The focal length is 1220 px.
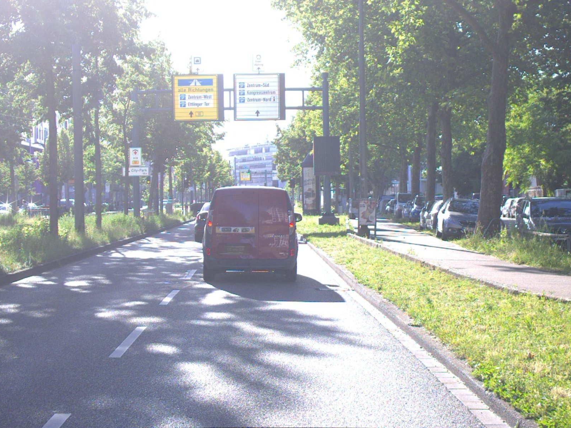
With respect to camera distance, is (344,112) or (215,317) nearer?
(215,317)

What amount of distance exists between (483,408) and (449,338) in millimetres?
3305

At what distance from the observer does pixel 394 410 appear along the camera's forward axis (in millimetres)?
8906

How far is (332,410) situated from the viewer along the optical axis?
29.1 feet

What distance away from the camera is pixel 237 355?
1181 cm

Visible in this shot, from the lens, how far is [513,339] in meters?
11.5

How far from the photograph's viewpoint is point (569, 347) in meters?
10.9

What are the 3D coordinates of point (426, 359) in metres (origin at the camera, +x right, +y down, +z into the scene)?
(1.35, 1.39, 11.72)

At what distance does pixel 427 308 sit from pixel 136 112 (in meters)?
41.0

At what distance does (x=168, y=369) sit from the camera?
10.9m

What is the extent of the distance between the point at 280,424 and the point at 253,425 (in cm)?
18

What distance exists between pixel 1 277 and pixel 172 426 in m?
13.3

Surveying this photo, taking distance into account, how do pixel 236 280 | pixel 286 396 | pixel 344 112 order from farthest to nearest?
pixel 344 112, pixel 236 280, pixel 286 396

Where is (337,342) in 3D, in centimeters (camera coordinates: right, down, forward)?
(55, 137, 1311)

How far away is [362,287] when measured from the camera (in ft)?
71.0

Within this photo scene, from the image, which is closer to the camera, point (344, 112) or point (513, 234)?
point (513, 234)

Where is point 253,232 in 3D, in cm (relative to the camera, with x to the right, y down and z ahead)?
(-57, 32, 2165)

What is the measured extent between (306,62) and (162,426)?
6328cm

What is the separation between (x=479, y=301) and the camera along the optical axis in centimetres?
1541

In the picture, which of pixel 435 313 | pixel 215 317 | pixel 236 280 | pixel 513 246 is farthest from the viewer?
pixel 513 246

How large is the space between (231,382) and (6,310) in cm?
761

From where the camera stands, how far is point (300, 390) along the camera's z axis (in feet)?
32.3

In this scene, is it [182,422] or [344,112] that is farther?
[344,112]
